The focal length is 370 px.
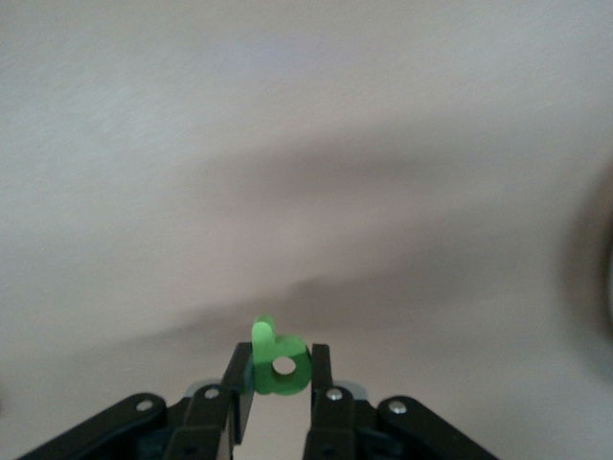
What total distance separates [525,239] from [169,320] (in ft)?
0.686

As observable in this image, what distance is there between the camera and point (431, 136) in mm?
195

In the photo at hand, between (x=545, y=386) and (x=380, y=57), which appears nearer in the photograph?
(x=380, y=57)

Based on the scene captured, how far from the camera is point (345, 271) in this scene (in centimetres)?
20.9

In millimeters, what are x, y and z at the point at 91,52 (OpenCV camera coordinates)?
(-102, -84, 172)

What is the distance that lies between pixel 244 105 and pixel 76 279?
12.8 cm

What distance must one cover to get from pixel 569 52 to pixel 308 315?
19.8cm

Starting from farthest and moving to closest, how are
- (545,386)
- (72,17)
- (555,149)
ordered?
(545,386) → (555,149) → (72,17)

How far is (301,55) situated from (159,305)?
15.1 cm

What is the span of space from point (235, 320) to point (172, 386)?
56 mm

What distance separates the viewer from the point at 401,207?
0.203m

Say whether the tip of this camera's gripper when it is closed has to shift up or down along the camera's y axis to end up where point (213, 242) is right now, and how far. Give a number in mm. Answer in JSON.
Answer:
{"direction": "up", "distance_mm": 54}

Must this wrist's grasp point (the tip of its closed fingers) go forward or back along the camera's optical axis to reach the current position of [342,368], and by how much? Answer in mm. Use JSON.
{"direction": "forward", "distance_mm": 60}

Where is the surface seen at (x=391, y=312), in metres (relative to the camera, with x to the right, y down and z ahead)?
(0.048, 0.048, 0.218)

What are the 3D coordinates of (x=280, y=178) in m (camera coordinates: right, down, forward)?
(-0.015, -0.027, 0.194)

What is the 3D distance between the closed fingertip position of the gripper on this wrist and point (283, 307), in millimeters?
50

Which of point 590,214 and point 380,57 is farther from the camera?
point 590,214

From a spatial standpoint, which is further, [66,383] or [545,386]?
[545,386]

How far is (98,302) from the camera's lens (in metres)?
0.200

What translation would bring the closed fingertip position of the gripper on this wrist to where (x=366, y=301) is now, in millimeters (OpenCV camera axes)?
(44, -19, 50)

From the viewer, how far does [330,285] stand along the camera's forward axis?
21.0 centimetres

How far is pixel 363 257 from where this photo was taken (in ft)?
0.682

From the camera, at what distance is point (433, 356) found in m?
0.227

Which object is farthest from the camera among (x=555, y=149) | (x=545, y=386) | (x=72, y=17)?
(x=545, y=386)

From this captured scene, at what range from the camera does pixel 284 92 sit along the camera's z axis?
18.4 centimetres

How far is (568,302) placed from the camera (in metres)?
0.226

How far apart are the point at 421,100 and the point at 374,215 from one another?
64 mm
